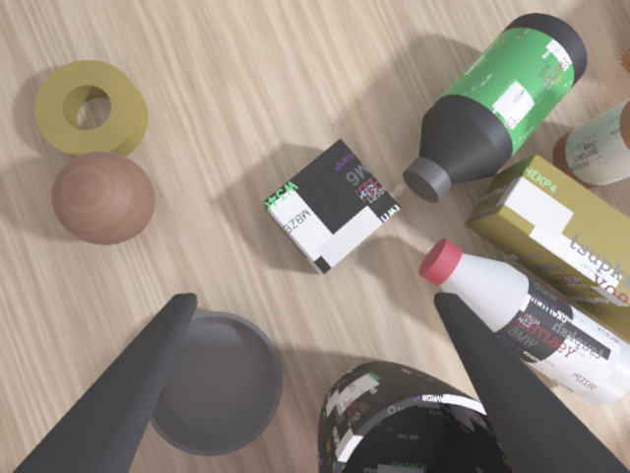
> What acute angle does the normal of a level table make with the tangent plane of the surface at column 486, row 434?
1°
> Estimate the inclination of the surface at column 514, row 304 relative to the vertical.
86°
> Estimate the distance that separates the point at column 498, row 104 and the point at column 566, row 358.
16.2cm
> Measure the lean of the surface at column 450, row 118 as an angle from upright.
42°
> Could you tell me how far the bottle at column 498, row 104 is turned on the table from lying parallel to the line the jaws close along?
47°
